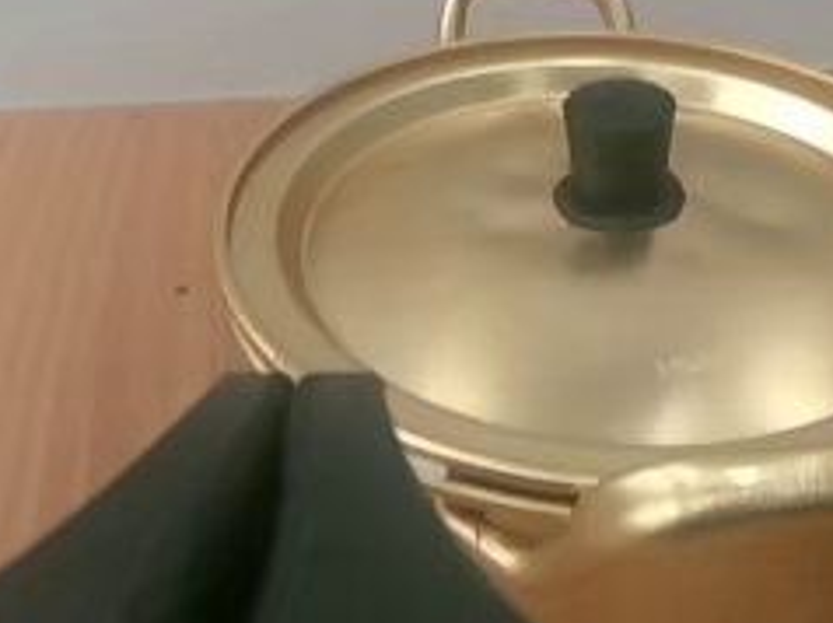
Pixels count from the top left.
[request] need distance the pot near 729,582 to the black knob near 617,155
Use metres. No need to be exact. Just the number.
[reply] 0.08
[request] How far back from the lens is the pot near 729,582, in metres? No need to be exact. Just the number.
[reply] 0.25
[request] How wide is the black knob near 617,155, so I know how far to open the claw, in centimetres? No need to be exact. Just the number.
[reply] 2
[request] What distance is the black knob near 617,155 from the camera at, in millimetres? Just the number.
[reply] 277
